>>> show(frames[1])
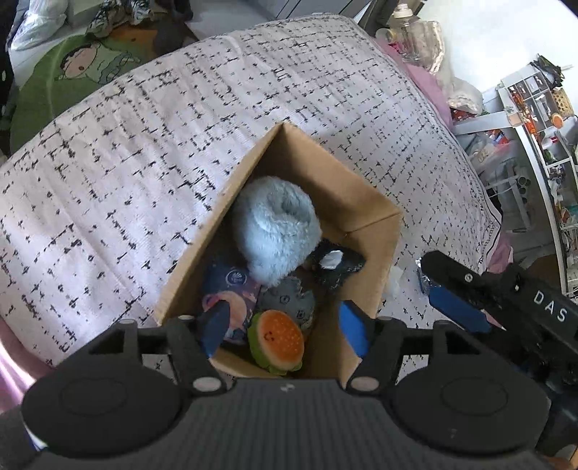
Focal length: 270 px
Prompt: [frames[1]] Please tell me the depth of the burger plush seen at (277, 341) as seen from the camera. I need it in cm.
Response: around 22.2 cm

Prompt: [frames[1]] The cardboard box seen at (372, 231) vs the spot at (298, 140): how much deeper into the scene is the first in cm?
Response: around 4.9 cm

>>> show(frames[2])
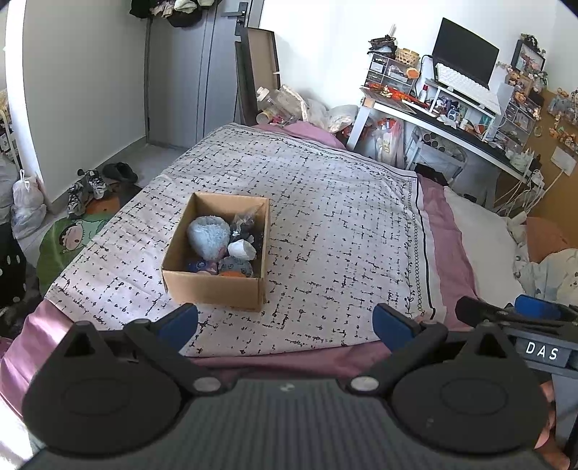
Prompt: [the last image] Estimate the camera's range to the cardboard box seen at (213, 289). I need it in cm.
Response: around 37.6 cm

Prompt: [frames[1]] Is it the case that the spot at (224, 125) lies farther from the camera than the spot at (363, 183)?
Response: yes

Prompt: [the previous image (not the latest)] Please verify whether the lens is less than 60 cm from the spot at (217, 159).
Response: yes

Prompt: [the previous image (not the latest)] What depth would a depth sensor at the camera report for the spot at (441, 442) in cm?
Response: around 3.6 cm

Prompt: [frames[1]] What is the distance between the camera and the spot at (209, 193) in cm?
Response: around 27.2 cm

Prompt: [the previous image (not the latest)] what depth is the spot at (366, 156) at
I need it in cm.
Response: around 38.3 cm

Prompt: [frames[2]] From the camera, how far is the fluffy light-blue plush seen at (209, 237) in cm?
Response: around 44.1 cm

